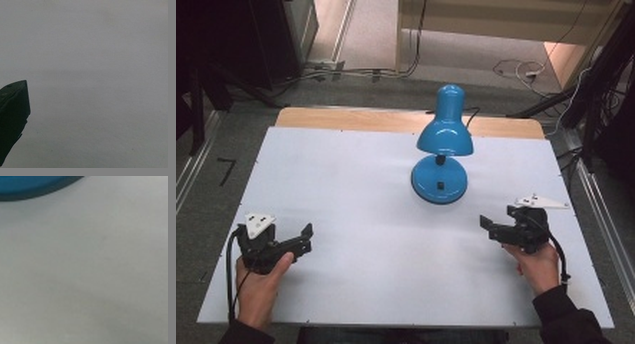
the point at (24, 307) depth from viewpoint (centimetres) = 15.8
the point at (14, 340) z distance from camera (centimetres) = 14.9
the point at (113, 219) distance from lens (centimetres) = 18.2
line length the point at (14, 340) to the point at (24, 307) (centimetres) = 1.7
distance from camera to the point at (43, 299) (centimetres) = 15.9
